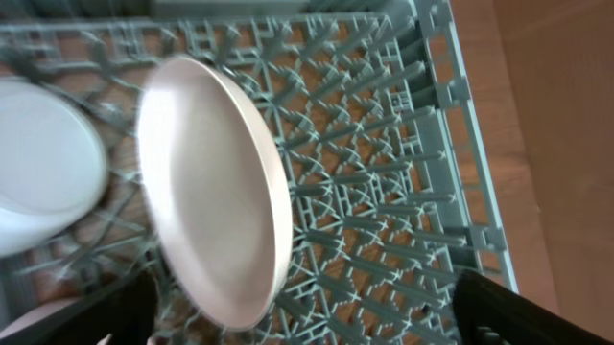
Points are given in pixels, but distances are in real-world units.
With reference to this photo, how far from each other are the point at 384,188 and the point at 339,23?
0.721 feet

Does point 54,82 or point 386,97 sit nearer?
point 54,82

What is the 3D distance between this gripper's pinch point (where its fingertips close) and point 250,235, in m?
0.114

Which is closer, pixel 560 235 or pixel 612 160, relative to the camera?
pixel 612 160

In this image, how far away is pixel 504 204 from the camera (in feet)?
1.726

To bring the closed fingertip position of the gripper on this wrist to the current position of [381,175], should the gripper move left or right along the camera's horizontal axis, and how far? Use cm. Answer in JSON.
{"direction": "right", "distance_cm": 10.1}

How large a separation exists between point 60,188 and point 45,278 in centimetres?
12.2

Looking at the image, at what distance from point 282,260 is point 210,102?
0.104m

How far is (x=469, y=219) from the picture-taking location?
401mm

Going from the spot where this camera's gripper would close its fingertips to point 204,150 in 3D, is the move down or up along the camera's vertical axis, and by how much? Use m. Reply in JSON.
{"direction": "up", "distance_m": 0.049}

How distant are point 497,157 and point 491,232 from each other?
20.4 centimetres

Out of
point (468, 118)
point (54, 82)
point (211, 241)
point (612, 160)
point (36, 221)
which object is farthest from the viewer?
point (612, 160)

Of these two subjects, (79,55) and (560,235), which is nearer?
(79,55)

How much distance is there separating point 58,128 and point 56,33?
12.5cm

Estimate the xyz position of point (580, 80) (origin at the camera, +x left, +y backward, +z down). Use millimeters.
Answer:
(-421, -470, -139)

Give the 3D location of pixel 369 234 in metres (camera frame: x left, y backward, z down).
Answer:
(-0.082, -0.387, 0.079)

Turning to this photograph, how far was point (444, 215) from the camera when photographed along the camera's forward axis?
1.404 ft

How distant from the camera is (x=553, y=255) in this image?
0.557 m

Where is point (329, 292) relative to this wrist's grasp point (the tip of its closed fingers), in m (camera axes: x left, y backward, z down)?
(-0.030, -0.274, 0.110)

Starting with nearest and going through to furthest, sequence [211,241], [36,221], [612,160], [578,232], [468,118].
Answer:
[36,221], [211,241], [468,118], [612,160], [578,232]

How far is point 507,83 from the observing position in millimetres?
552

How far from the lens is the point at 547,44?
496mm

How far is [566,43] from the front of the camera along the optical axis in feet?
1.558

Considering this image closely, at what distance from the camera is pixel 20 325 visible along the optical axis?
0.197 metres

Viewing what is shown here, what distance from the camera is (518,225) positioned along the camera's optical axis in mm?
538

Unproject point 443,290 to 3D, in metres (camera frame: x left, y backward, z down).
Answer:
(-0.196, -0.434, 0.168)

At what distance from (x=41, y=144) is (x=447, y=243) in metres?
0.429
